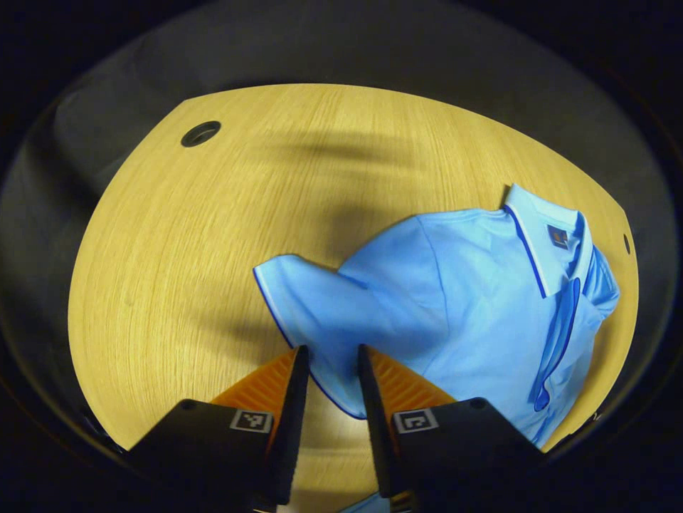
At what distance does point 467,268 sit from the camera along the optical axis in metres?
0.156

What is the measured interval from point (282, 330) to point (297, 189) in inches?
4.97

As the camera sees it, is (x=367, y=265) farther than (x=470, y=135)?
No

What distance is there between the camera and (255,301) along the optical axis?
15.1 cm

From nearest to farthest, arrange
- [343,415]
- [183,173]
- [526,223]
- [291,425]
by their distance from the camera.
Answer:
1. [291,425]
2. [343,415]
3. [526,223]
4. [183,173]

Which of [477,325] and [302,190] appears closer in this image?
[477,325]

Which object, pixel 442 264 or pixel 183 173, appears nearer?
pixel 442 264

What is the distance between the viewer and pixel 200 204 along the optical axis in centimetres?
17.6

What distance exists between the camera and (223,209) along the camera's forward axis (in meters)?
0.174

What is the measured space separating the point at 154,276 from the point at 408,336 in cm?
21.9

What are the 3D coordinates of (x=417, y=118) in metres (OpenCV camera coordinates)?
(0.092, -0.188, 0.216)

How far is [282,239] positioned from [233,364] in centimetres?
11.4

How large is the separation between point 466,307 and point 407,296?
1.98 inches

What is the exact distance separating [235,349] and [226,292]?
0.049m

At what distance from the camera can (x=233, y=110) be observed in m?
0.221

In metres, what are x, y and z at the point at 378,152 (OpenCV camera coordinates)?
(0.036, -0.112, 0.194)

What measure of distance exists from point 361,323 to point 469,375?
10.2 cm

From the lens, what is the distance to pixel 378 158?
0.192 meters

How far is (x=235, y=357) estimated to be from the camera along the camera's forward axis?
0.137 meters

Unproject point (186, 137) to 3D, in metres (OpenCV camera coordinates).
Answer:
(-0.201, -0.181, 0.209)

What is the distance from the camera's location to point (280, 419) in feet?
0.197

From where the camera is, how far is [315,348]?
0.452 feet

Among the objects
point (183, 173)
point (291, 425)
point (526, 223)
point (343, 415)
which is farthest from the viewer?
point (183, 173)
